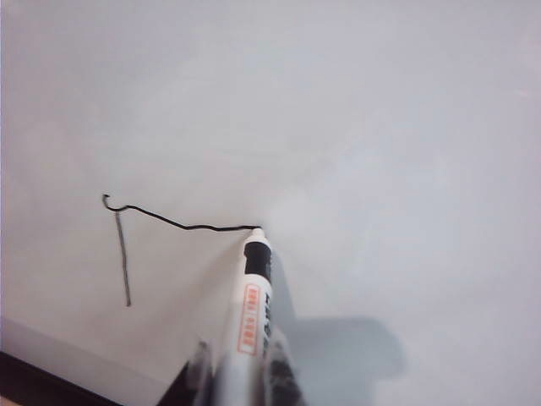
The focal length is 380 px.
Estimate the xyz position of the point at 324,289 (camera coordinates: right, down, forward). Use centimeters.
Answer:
(2.7, 4.9, 21.4)

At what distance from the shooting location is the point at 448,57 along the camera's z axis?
7.35 inches

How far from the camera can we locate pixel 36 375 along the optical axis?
15.95 inches

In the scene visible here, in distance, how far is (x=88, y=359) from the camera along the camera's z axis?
353 millimetres

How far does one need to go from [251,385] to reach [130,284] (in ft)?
0.667

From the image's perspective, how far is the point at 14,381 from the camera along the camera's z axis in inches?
15.90

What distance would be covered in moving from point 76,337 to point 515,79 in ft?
1.227

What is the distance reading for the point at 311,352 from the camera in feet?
0.767

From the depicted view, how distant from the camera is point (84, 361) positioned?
358mm

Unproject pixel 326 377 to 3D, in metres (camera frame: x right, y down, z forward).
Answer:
(0.032, 0.109, 0.238)

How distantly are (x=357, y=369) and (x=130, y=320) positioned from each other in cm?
17.2

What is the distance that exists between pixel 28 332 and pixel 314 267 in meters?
0.320

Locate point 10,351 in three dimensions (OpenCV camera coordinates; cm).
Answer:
(-28.6, 16.1, 41.4)

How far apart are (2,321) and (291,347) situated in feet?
1.040

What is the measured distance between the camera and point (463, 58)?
0.184 meters

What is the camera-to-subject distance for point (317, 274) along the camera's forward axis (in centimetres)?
21.3

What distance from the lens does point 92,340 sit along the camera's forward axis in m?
0.331
